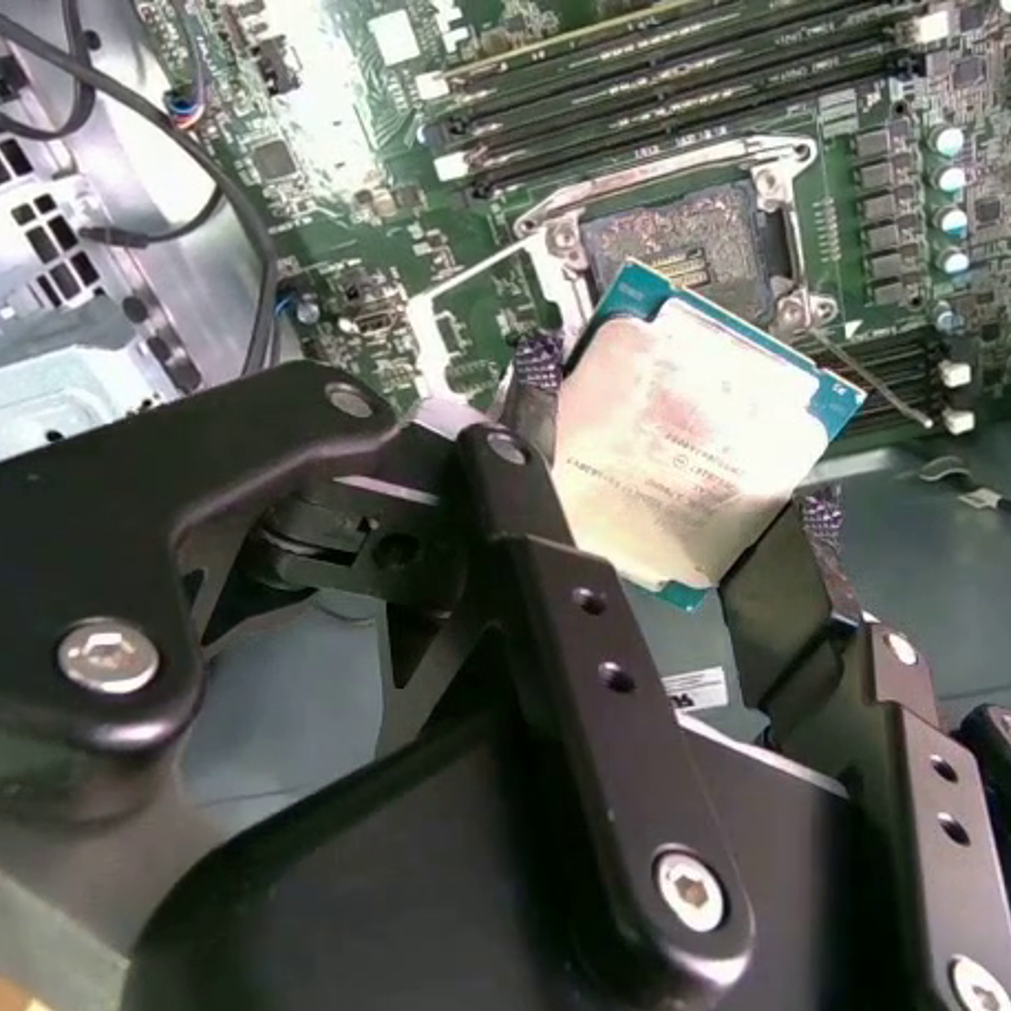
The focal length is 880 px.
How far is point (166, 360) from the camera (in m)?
0.339
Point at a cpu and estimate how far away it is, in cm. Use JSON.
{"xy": [698, 431], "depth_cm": 14.0}
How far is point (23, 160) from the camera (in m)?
0.293
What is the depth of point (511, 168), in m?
0.285
